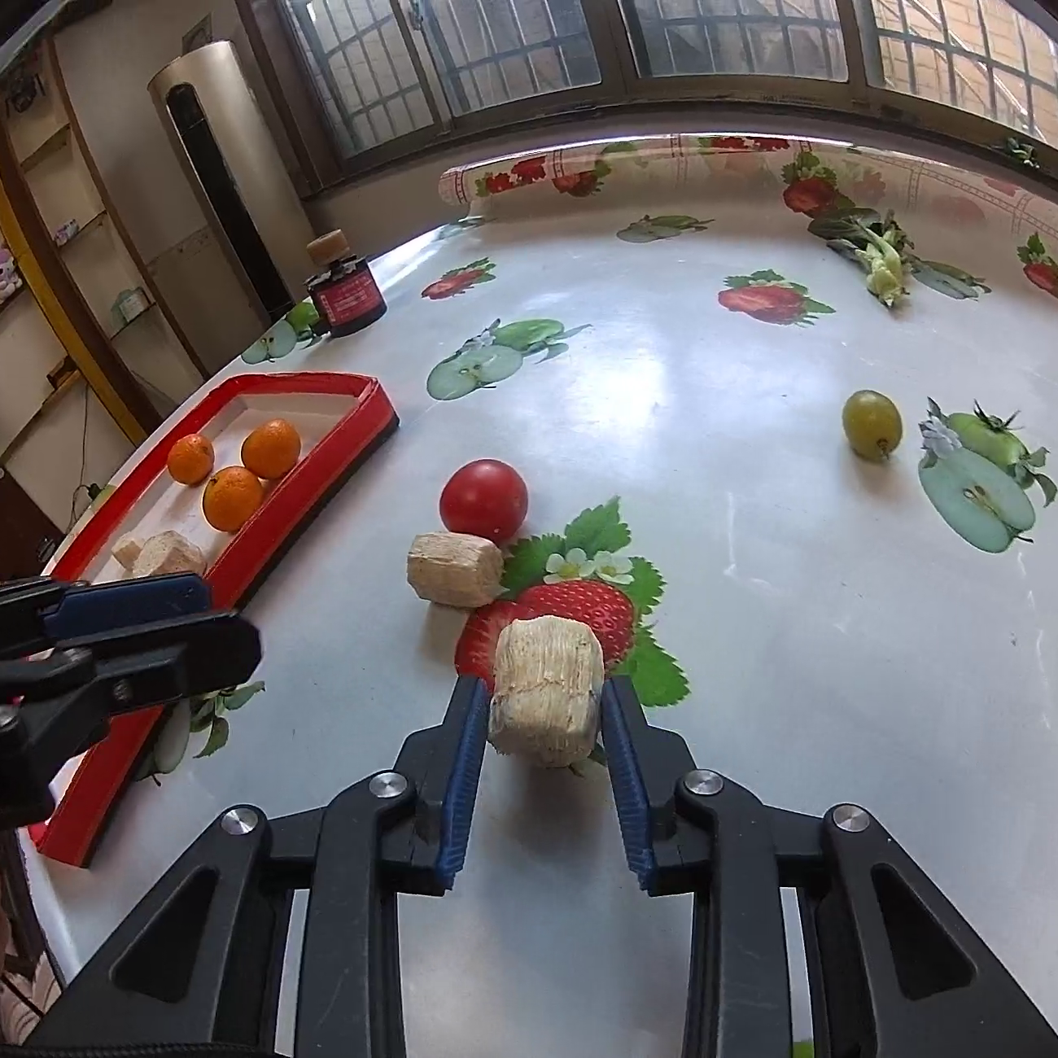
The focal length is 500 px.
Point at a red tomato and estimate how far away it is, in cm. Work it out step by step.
Location: (484, 497)
Opposite edges: (443, 488), (527, 509)
Size in the image = sqrt((527 - 443)^2 + (509 - 488)^2) = 87 px
Real size: about 3.1 cm
Depth = focal length * real size / size in the image = 500 * 3.1 / 87 = 17.8 cm
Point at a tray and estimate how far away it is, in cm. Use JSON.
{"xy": [321, 409], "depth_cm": 28.5}
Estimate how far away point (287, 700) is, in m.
0.165
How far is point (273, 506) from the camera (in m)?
0.197
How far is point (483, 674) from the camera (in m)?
0.155
